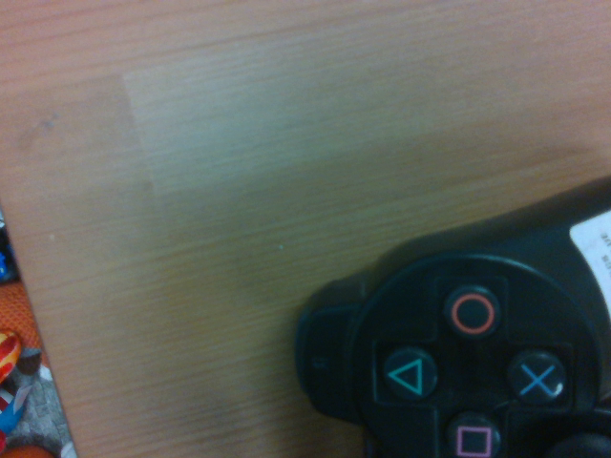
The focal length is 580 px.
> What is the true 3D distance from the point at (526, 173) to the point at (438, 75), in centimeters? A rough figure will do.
3
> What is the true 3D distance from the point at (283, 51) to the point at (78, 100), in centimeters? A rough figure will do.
4
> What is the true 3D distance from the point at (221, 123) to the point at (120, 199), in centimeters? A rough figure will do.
3
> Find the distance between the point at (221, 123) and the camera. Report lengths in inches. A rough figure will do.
5
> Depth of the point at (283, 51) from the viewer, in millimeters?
125
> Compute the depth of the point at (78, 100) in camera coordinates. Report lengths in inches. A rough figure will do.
5
